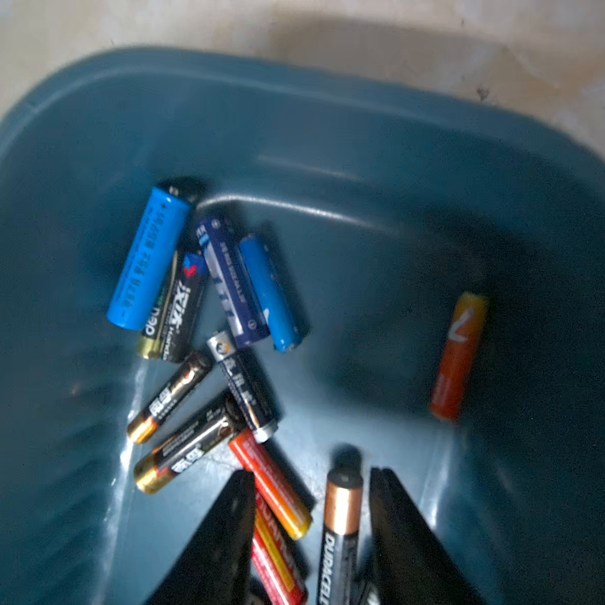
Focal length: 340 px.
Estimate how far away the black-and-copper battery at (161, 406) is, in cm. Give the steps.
Actual span ≈ 4.8 cm
Opposite edges: (132, 440), (206, 355)
Span in the image = √((206 - 132)² + (440 - 355)²) = 113 px
Distance = focal length · actual span / span in the image = 340 · 4.8 / 113 = 14.4 cm
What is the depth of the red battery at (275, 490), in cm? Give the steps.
Actual span ≈ 4.5 cm
Opposite edges: (237, 436), (306, 533)
Span in the image = √((306 - 237)² + (533 - 436)²) = 119 px
Distance = focal length · actual span / span in the image = 340 · 4.5 / 119 = 12.9 cm
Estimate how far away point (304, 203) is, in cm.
13.0
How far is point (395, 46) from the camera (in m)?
0.127
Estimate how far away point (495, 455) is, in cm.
11.7
